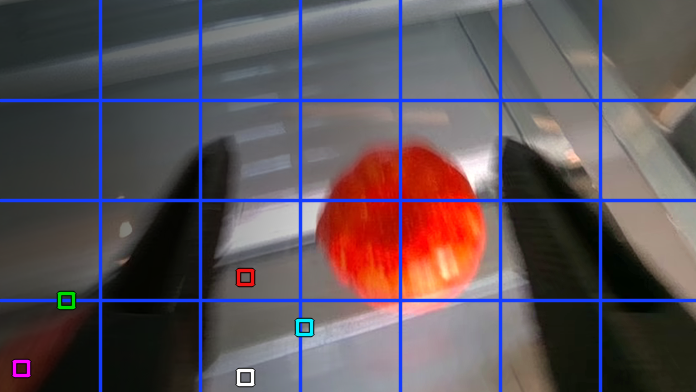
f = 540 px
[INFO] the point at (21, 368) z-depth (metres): 0.199
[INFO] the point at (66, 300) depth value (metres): 0.314
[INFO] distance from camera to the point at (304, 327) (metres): 0.337
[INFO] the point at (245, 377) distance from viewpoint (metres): 0.343
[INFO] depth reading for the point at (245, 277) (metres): 0.348
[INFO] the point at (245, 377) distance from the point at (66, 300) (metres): 0.119
